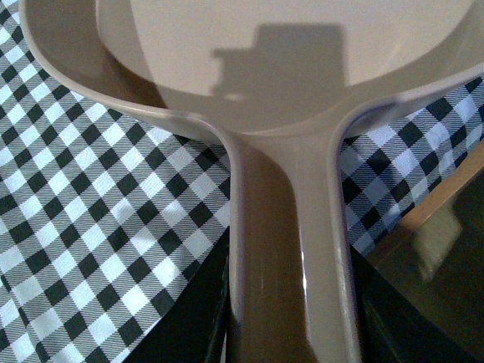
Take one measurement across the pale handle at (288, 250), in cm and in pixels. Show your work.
True span ≈ 2.7 cm
Edge pixels: (229, 253), (347, 248)
Span in pixels = √((347 - 229)² + (253 - 248)²) = 118 px
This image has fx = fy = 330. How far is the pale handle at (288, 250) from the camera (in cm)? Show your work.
Distance = focal length × true span / span in pixels = 330 × 2.7 / 118 = 7.6 cm
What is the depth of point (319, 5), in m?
0.171
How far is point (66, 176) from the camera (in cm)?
19.3
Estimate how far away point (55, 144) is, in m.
0.201
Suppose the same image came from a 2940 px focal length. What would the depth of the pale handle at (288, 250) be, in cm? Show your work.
Distance = focal length × true span / span in pixels = 2940 × 2.7 / 118 = 67.3 cm
